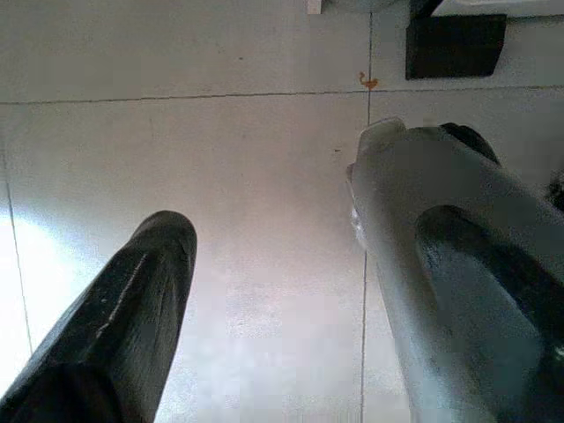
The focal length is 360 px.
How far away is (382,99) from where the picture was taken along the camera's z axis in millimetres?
480

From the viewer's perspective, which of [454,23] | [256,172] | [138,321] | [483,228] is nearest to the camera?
[138,321]

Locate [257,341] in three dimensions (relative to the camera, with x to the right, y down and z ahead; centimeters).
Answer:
(-4.5, 20.9, 57.4)

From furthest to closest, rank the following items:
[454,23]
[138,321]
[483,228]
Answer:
[454,23] → [483,228] → [138,321]

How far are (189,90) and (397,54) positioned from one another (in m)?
0.287

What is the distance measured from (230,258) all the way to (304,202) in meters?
0.144

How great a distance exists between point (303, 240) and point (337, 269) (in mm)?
66

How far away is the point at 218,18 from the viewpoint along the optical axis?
1.590ft

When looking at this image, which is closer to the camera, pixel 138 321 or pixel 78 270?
pixel 138 321

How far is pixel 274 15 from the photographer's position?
18.80 inches

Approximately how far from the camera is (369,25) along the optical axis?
464 millimetres

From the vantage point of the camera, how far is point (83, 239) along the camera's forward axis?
58.3 cm

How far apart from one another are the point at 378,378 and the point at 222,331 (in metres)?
0.256

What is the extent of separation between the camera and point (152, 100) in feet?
1.713

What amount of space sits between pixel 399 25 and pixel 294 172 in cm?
23.2

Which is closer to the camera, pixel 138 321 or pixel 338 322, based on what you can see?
pixel 138 321

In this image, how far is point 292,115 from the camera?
1.639 ft

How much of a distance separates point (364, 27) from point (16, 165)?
572mm

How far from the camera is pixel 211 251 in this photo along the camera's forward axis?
1.810 ft

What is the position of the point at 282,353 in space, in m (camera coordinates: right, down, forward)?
(-0.005, 0.229, 0.573)

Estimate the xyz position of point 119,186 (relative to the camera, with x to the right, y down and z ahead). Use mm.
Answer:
(-258, -37, 557)

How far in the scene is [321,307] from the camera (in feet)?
1.806

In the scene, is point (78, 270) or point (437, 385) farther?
point (78, 270)
